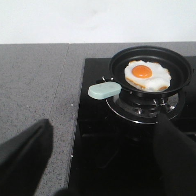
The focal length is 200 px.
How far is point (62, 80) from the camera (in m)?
0.51
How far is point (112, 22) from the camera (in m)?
0.62
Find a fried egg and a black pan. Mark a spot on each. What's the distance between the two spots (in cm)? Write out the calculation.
Fried egg: at (146, 76), depth: about 39.5 cm
Black pan: at (182, 69), depth: about 40.8 cm
Offset in the image plane: about 7.6 cm
Depth offset = 40.8 - 39.5 = 1.3 cm
Distance = sqrt(offset in the image plane^2 + depth offset^2) = sqrt(7.6^2 + 1.3^2) = 7.7 cm
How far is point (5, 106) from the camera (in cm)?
44.2
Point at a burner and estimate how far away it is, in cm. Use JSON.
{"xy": [143, 110], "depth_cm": 40.6}
